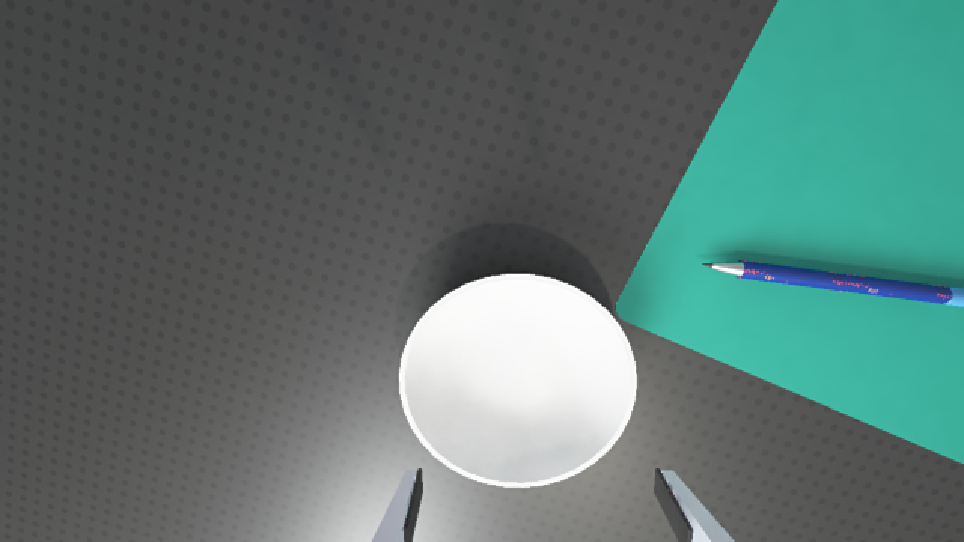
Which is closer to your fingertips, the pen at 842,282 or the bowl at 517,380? the bowl
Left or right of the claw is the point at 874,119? right
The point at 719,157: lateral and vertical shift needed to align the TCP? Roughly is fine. right 106 mm and up 101 mm
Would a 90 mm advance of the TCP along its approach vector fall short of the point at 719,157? yes
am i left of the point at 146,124 no
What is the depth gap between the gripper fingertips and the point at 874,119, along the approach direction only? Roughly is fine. 120 mm
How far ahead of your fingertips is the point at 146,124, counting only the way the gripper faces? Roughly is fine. 128 mm
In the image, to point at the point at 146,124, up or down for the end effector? up
